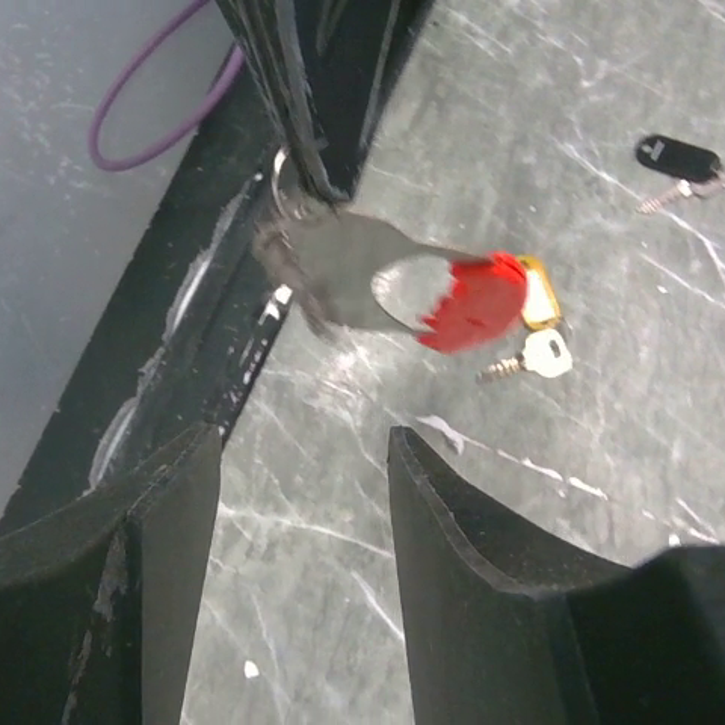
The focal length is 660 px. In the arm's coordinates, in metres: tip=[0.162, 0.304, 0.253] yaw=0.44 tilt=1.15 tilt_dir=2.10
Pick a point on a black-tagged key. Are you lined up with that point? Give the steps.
Black-tagged key: at (671, 157)
Spot straight below the gripper: (400, 502)
Offset right in the image: about 0.171 m
Offset up in the image: about 0.202 m
Image right, in the arm's axes = (cos(yaw), sin(yaw)) = (cos(0.44), sin(0.44)) = (0.905, 0.426)
Image up, in the arm's axes = (-sin(yaw), cos(yaw)) = (-0.426, 0.905)
Move = offset right * image right + offset up * image up = 0.171 * (0.905, 0.426) + 0.202 * (-0.426, 0.905) = (0.069, 0.256) m
Target = tip + move = (0.162, 0.304) + (0.069, 0.256) = (0.231, 0.560) m
Length of the move = sqrt(0.069^2 + 0.256^2) = 0.265 m
Lined up (within 0.02 m)? 0.265 >= 0.02, so no
